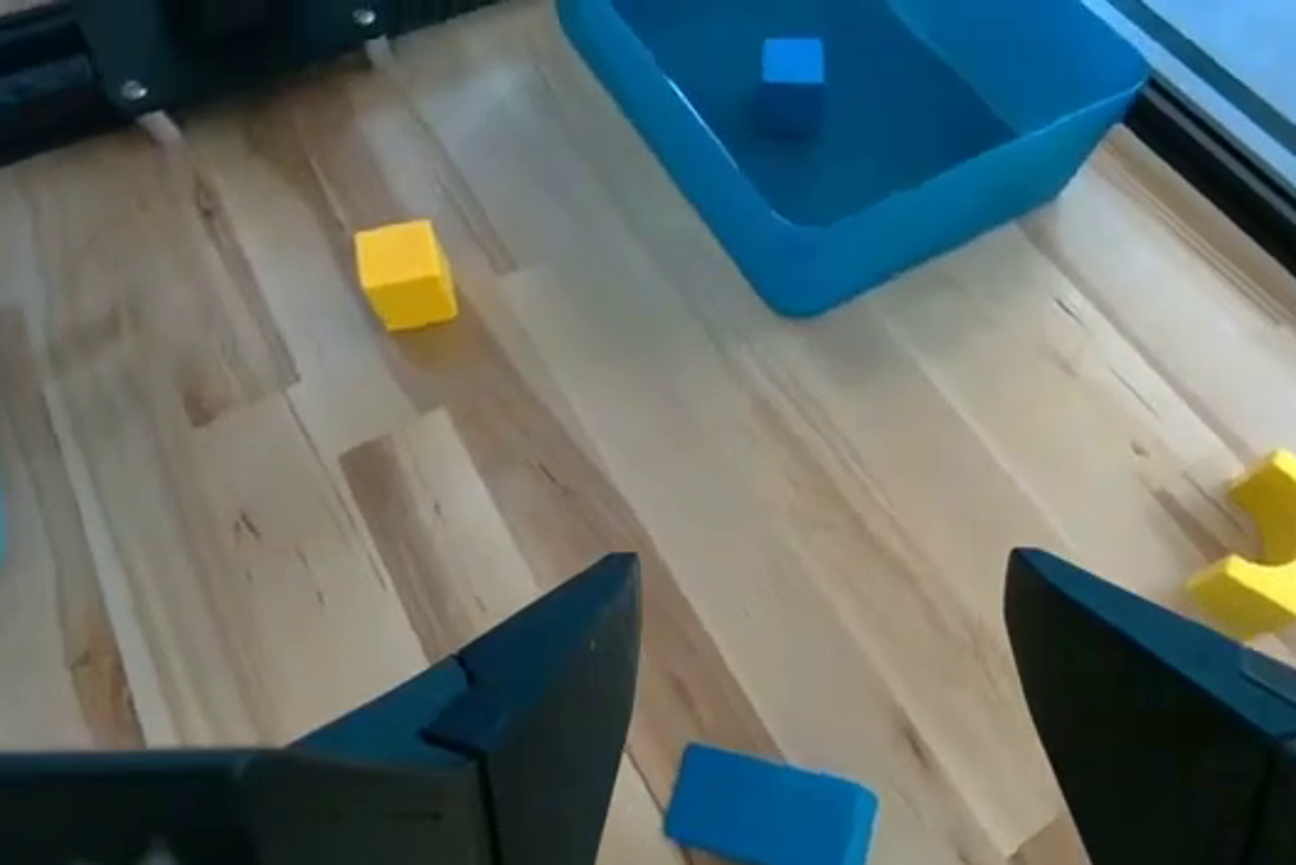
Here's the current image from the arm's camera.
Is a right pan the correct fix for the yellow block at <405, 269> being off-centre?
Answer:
no
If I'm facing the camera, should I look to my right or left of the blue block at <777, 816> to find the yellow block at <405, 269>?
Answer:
right
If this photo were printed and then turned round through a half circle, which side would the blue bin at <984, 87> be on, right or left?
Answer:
left
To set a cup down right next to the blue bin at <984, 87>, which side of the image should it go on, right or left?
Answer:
right
